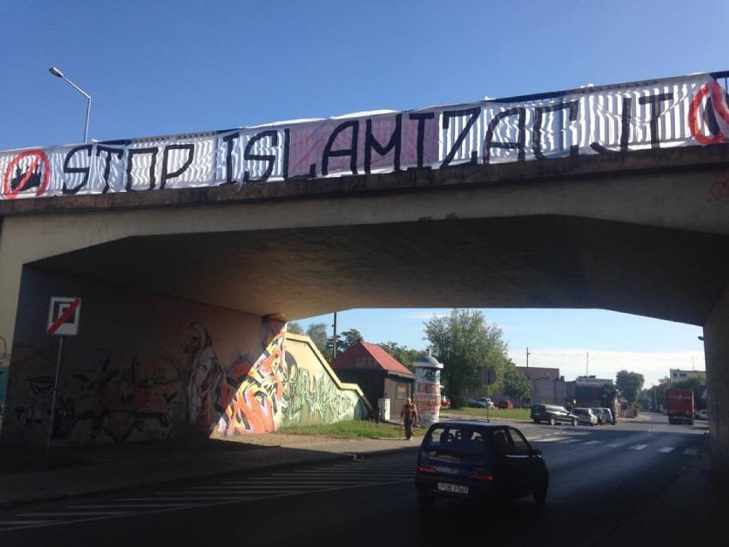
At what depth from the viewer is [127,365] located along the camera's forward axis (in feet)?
49.6

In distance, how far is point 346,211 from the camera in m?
10.5

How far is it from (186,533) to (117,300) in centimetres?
898

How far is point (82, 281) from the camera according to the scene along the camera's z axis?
45.5ft

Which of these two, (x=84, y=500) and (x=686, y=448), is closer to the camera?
(x=84, y=500)

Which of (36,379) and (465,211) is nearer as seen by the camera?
(465,211)

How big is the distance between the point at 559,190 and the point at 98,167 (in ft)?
29.6

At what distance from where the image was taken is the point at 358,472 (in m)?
13.8

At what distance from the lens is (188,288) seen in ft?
52.9

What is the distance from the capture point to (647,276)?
12156 mm

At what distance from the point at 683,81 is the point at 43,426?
1338 centimetres

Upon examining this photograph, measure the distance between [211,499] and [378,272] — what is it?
670 centimetres

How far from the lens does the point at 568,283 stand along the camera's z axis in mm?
14336

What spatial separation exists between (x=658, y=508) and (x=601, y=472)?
18.5ft

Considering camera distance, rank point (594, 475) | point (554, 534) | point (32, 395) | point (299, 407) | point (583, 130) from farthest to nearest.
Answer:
point (299, 407), point (594, 475), point (32, 395), point (583, 130), point (554, 534)

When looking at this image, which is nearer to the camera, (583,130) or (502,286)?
(583,130)

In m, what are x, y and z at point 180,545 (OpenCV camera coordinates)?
(-1.99, 2.95, 6.64)

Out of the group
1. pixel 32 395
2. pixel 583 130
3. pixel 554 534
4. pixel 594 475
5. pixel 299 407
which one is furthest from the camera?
pixel 299 407

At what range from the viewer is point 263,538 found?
7082 mm

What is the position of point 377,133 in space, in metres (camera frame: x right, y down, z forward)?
(0.23, -2.47, 10.77)

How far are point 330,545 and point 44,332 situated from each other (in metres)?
8.85

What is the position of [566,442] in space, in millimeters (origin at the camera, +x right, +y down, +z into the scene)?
(9151, 7623, 27688)

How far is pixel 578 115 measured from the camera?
953 cm
